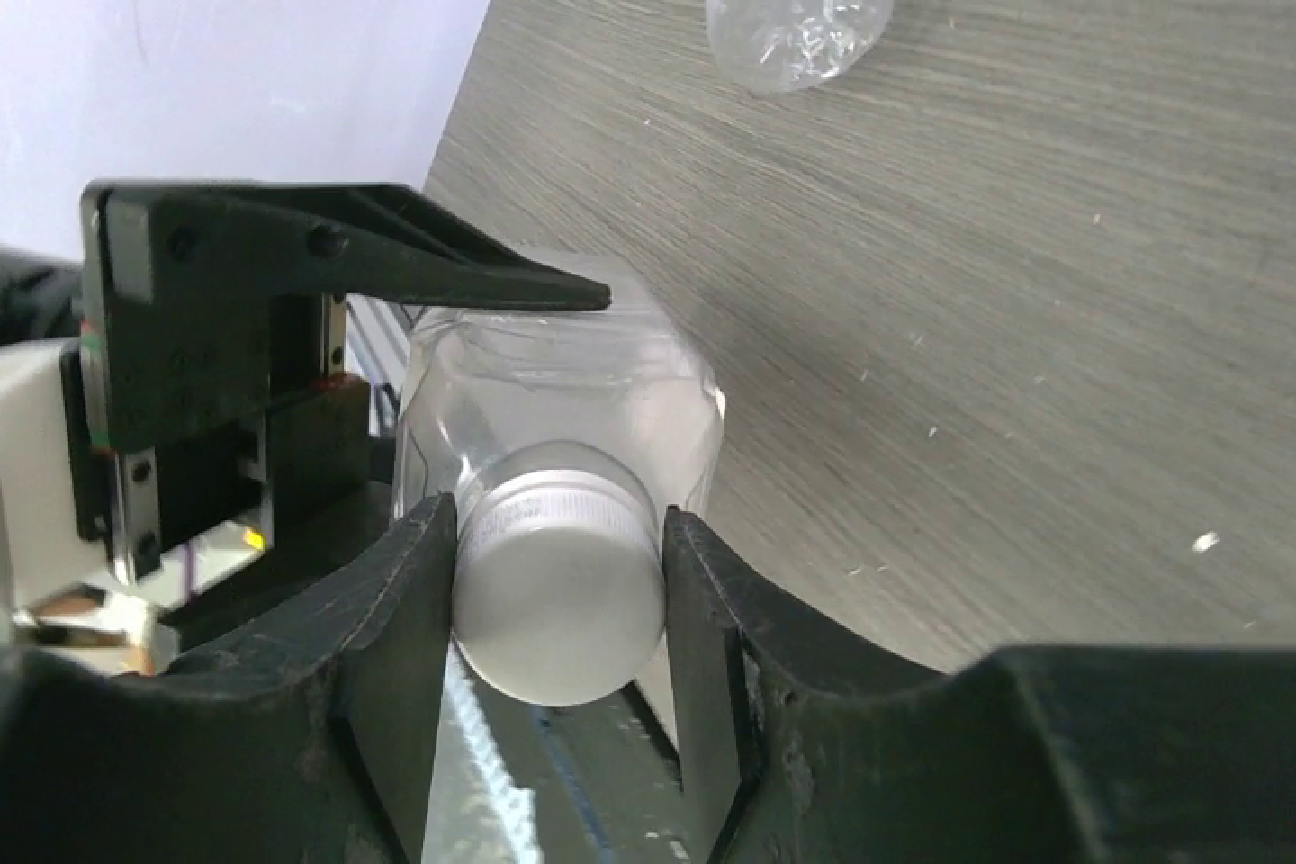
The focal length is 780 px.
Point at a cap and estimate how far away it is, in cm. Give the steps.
Pixel: (557, 571)
Edges: (558, 470), (558, 704)
Span in pixels = 704 - 470 = 234 px
Actual span ≈ 4.3 cm
Depth = focal length · actual span / span in pixels = 780 · 4.3 / 234 = 14.3 cm
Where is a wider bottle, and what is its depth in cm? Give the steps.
Pixel: (562, 405)
Edges: (396, 459), (707, 498)
Span in pixels = √((707 - 396)² + (498 - 459)²) = 313 px
Actual span ≈ 7.6 cm
Depth = focal length · actual span / span in pixels = 780 · 7.6 / 313 = 18.9 cm
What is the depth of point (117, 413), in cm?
17.2
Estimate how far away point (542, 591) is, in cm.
13.6
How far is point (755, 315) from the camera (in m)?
0.33
